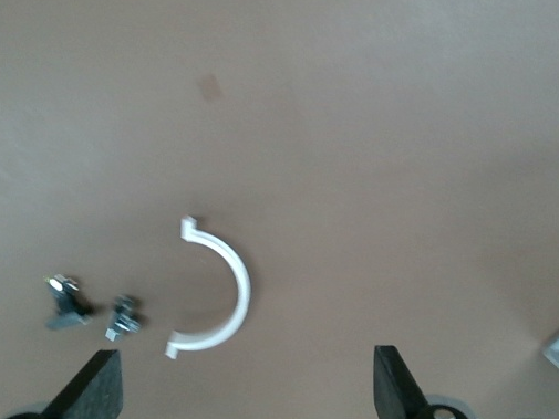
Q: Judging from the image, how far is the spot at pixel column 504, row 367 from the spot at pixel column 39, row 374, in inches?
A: Around 25.9 in.
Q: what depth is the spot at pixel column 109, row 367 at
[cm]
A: About 14.1 cm from the camera.
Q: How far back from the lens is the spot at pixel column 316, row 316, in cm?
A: Its depth is about 58.7 cm.
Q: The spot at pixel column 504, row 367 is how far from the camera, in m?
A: It's roughly 0.597 m from the lens.
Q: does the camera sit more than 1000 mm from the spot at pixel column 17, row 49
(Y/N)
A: N.
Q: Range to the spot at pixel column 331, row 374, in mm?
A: Roughly 607 mm from the viewpoint.
